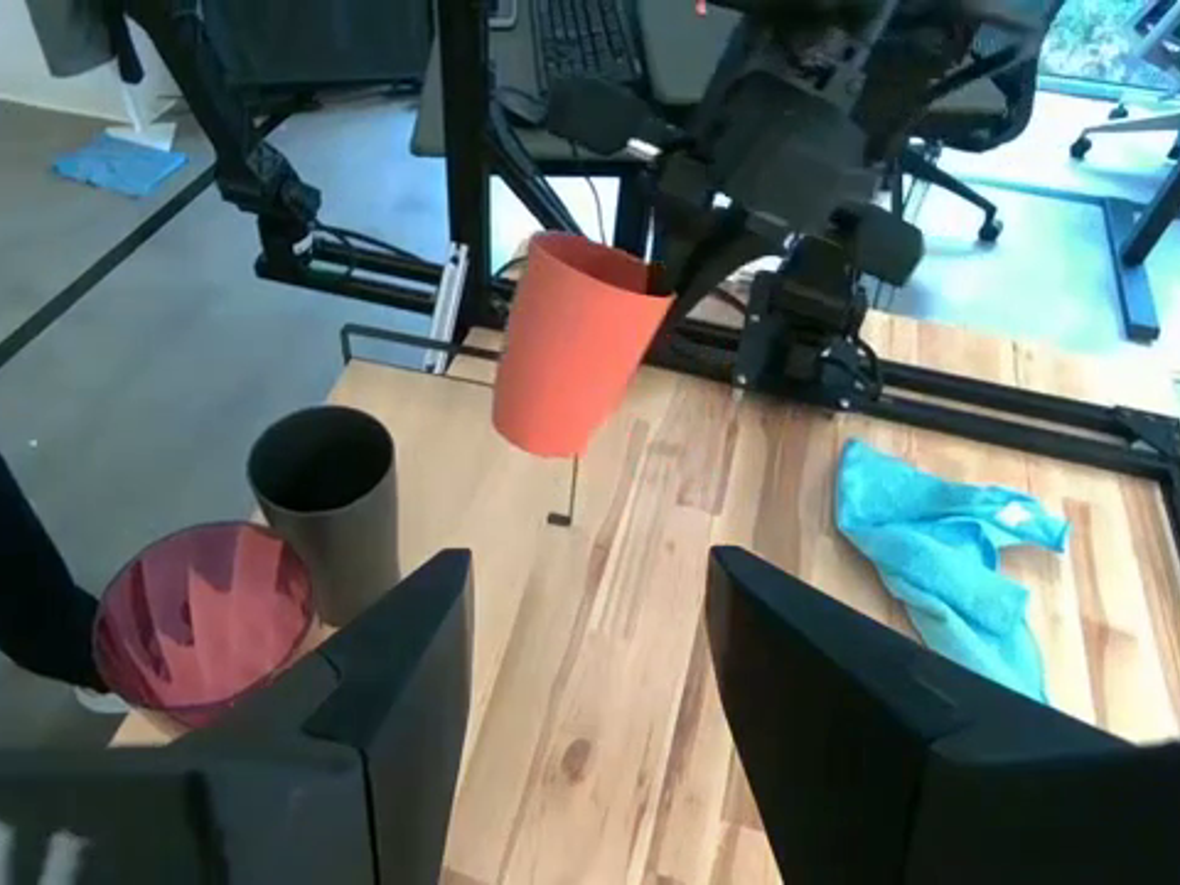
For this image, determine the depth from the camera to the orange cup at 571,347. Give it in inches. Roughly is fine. Roughly 15 inches.
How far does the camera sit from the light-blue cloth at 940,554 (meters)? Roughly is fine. Roughly 0.66 meters.
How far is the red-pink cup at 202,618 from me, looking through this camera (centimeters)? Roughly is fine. Roughly 35 centimeters.
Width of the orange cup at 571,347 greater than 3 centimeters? Yes.
